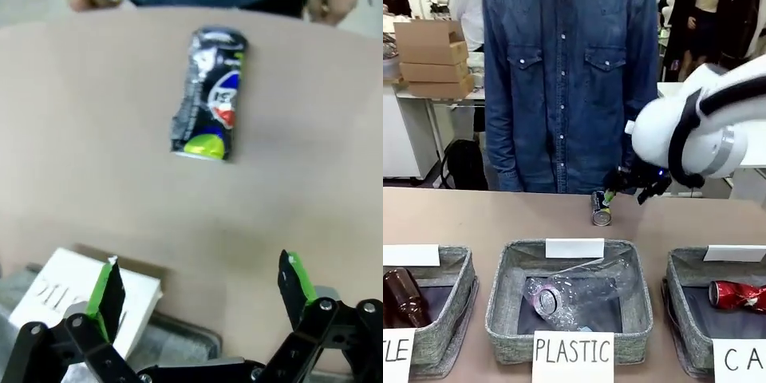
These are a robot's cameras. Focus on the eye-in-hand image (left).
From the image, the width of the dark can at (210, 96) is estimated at 43 millimetres.
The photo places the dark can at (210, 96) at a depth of 220 millimetres.
